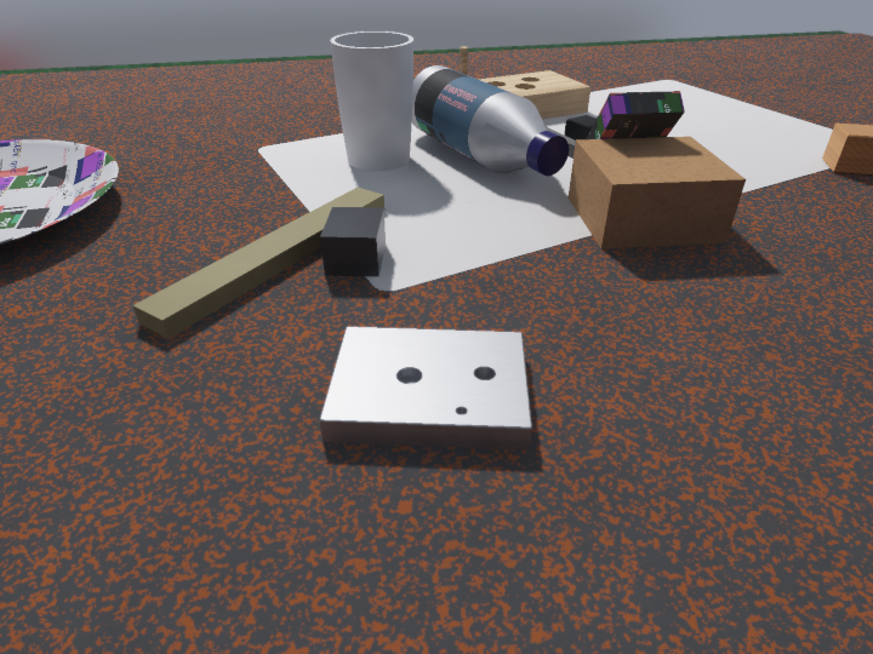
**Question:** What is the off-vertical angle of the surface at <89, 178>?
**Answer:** 66°.

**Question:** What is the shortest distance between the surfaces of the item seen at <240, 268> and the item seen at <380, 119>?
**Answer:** 6 centimeters.

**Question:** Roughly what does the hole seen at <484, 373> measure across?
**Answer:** 1 centimeter.

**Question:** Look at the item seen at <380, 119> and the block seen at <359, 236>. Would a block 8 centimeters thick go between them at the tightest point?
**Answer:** Yes.

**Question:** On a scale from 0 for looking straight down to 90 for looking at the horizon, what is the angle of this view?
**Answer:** 54°.

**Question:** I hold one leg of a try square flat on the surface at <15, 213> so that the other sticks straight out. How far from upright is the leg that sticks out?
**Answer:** 0°.

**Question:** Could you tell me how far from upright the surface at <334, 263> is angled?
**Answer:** 0°.

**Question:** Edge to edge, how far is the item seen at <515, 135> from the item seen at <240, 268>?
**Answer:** 9 centimeters.

